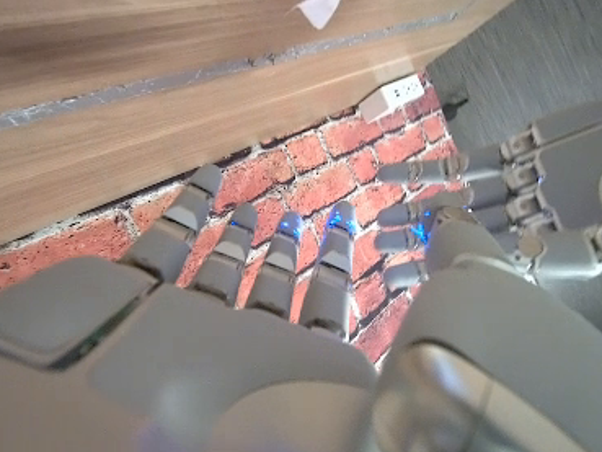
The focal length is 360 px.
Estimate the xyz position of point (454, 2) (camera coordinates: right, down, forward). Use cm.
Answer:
(19.6, -26.5, 46.6)

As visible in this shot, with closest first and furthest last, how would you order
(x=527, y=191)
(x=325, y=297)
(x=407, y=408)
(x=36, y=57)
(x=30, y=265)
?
(x=407, y=408) → (x=325, y=297) → (x=36, y=57) → (x=527, y=191) → (x=30, y=265)

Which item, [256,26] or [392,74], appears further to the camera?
[392,74]

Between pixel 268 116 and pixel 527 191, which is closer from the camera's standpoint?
pixel 527 191

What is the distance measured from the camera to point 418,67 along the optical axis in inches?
30.32

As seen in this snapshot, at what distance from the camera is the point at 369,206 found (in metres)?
0.74

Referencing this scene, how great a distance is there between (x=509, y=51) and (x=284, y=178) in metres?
1.65

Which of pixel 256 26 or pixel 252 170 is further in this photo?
pixel 252 170

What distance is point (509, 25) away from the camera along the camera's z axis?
1696 millimetres

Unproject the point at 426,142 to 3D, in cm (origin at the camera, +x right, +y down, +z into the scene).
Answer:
(31.4, -19.3, 91.1)

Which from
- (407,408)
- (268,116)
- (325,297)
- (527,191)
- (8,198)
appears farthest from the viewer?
(268,116)

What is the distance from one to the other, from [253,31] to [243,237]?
17.7 cm

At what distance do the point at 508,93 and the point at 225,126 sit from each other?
1.83m

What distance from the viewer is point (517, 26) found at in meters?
1.68

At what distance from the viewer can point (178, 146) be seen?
0.41 m

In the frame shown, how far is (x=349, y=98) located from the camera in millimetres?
691

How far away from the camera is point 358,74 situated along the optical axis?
543 mm

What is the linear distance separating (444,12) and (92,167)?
46.3cm

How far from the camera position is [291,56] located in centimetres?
34.4

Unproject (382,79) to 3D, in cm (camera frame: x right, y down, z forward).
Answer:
(15.3, -25.5, 68.1)

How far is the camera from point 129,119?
28.7 cm

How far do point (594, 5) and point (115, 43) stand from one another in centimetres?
199.5
